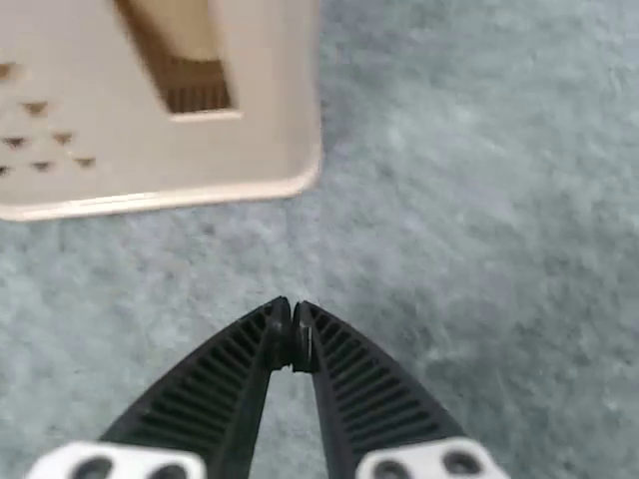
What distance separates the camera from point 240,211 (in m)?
0.192

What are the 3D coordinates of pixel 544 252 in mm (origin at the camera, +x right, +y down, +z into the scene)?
(90, 6, 179)

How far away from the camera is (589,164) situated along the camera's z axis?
0.634ft

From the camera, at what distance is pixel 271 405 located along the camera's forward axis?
0.165 metres

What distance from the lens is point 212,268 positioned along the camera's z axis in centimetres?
18.4

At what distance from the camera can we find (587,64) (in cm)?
21.2

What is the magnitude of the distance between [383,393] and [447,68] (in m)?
0.172

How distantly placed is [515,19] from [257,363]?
212 mm

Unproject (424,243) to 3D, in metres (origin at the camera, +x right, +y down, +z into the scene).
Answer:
(0.044, 0.003, 0.182)

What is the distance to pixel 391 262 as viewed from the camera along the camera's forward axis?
180mm

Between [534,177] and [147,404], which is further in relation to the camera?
[534,177]

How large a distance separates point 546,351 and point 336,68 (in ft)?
0.500

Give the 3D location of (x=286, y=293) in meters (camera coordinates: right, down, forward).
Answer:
(-0.012, 0.022, 0.178)

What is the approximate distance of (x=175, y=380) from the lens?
0.094m

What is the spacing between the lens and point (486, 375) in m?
0.163

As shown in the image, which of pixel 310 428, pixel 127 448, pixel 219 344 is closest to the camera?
pixel 127 448

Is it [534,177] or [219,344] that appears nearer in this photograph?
[219,344]

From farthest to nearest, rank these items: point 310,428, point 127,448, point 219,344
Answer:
point 310,428
point 219,344
point 127,448

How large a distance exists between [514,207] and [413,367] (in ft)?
0.257

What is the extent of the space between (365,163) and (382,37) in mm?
71

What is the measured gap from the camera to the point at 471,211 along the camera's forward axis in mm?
186

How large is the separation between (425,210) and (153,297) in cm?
11.6
